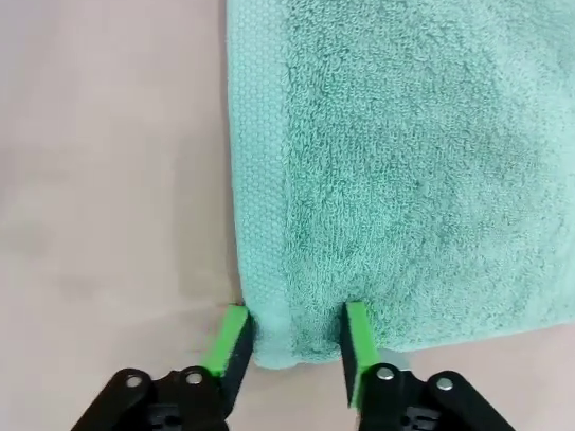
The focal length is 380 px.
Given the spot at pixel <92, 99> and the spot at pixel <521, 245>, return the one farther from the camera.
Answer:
spot at pixel <521, 245>
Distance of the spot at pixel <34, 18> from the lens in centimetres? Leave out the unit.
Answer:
10.7
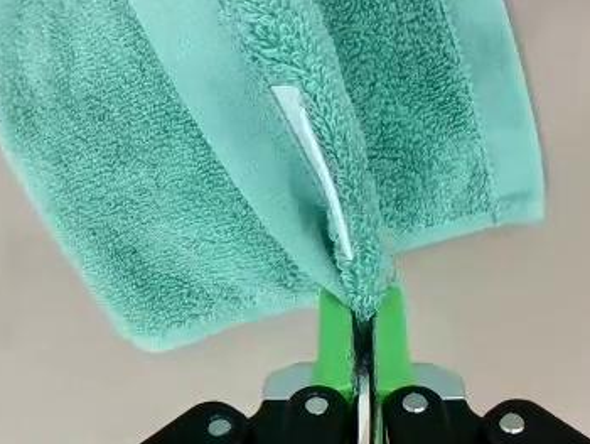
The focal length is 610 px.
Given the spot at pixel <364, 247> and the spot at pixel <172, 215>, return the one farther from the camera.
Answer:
spot at pixel <172, 215>
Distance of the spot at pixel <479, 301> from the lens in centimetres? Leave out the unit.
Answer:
20.8
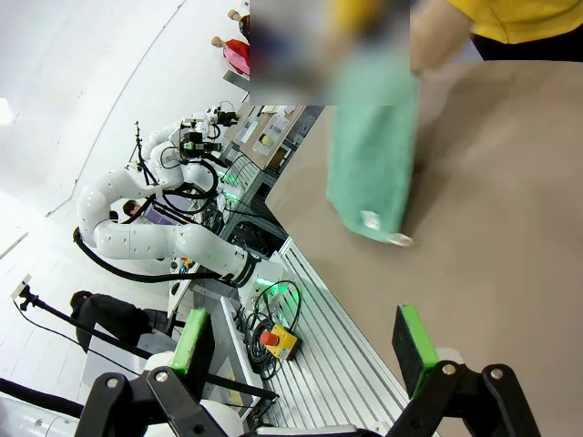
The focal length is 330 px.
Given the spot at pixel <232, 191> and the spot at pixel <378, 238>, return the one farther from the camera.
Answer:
spot at pixel <232, 191>
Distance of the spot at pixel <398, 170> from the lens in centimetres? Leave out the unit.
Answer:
54.7
